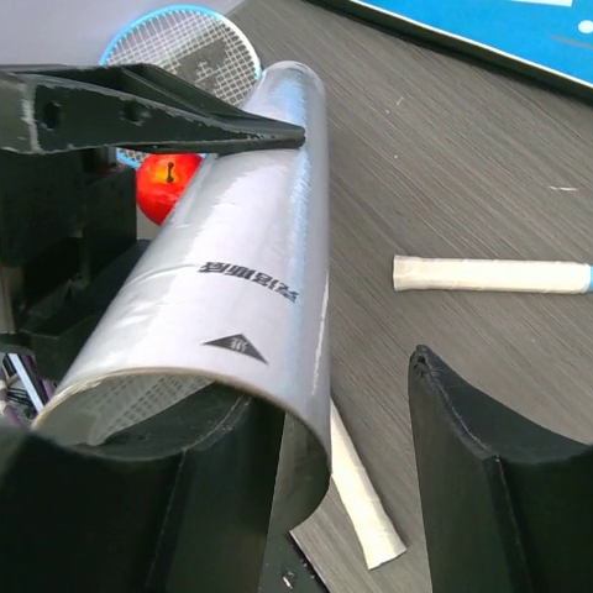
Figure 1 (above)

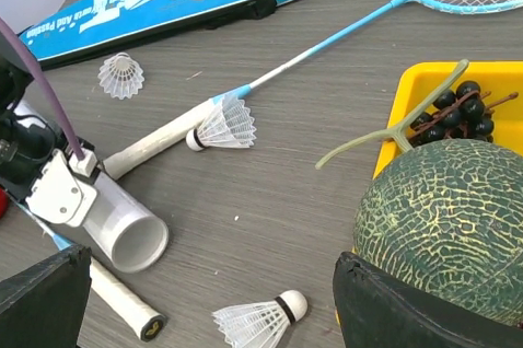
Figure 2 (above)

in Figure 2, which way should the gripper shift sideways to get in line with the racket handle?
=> Left.
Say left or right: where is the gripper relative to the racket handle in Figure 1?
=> Left.
